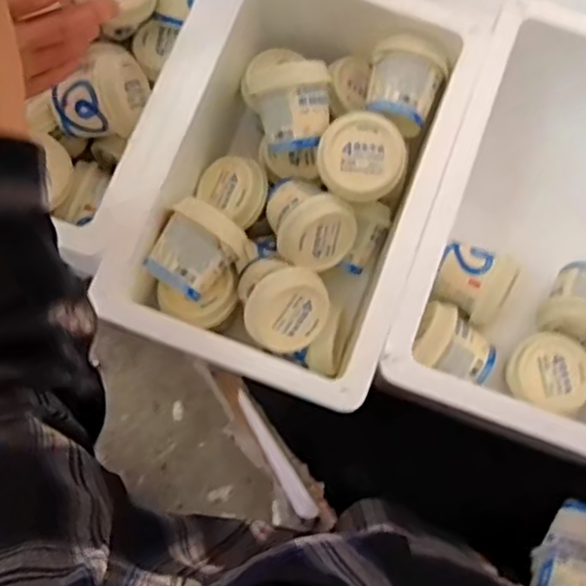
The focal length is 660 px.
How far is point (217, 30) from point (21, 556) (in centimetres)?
44.1

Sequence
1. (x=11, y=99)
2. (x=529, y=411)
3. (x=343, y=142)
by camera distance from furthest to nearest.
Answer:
(x=343, y=142) > (x=529, y=411) > (x=11, y=99)

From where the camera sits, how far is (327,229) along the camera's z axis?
21.41 inches

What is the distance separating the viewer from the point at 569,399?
1.822 feet

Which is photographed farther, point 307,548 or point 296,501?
point 296,501

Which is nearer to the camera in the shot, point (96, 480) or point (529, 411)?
point (96, 480)

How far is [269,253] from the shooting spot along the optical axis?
1.917 ft

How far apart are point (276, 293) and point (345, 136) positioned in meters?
0.140

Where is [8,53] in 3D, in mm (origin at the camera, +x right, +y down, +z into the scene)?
(-142, -120, 327)

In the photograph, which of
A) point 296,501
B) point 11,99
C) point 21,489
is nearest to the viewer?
point 21,489

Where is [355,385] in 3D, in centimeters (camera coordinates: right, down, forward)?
(4.7, 6.8, 48.7)

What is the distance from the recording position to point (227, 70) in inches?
23.21

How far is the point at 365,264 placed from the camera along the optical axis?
607mm

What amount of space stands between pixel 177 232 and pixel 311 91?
161mm

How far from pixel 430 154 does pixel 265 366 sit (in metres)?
0.212

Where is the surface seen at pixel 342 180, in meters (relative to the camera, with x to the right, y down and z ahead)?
(0.041, -0.093, 0.536)

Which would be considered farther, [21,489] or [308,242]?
[308,242]

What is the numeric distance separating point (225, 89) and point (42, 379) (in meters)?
0.351

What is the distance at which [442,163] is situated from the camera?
0.513 meters

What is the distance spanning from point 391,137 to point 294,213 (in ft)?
0.328

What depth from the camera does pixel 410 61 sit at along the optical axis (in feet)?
1.793

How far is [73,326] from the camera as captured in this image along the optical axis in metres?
0.359

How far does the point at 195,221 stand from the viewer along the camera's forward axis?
0.521 metres
